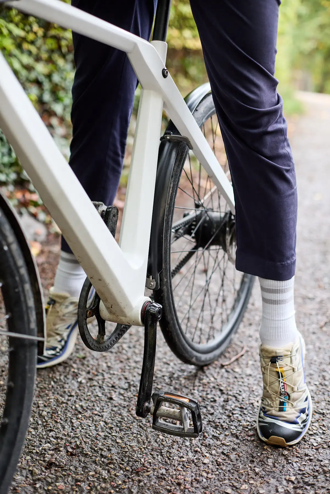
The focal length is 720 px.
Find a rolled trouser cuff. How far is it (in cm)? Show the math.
Pixel: (265, 267)
Edges: (236, 261), (294, 272)
Size in the image = √((294 − 236)² + (272 − 261)²) = 59 px
True size ≈ 13.6 cm
Depth = focal length × true size / size in the image = 720 × 13.6 / 59 = 166.0 cm
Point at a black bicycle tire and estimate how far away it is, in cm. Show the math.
Pixel: (165, 274)
Edges: (197, 365), (199, 103)
Size in the image = √((199 − 197)² + (365 − 103)²) = 262 px
True size ≈ 65.8 cm
Depth = focal length × true size / size in the image = 720 × 65.8 / 262 = 180.8 cm
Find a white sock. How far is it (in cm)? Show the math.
Pixel: (277, 313)
Edges: (277, 281), (278, 348)
Size in the image = √((278 − 277)² + (348 − 281)²) = 67 px
True size ≈ 16.1 cm
Depth = focal length × true size / size in the image = 720 × 16.1 / 67 = 173.0 cm
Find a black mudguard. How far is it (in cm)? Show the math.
Pixel: (165, 187)
Edges: (154, 289), (197, 87)
Size in the image = √((197 − 154)² + (289 − 87)²) = 207 px
True size ≈ 47.8 cm
Depth = focal length × true size / size in the image = 720 × 47.8 / 207 = 166.3 cm
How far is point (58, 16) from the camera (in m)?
1.36
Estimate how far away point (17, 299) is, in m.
1.34
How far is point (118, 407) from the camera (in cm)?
183.4
